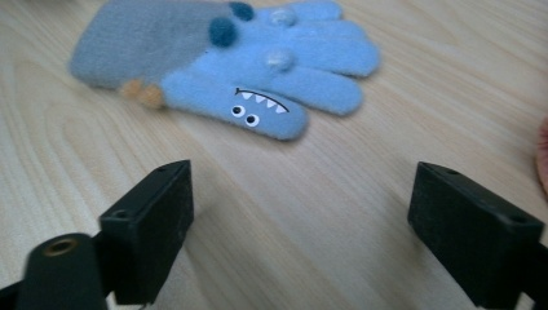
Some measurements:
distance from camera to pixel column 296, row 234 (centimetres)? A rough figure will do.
Approx. 10 centimetres.
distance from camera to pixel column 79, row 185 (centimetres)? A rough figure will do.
Approx. 11 centimetres.
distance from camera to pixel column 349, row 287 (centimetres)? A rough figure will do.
Approx. 9 centimetres.
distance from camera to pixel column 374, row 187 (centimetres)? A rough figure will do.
Approx. 11 centimetres.
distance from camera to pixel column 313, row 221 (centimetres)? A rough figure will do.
Approx. 10 centimetres.
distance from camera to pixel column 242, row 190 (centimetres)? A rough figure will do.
Approx. 11 centimetres.
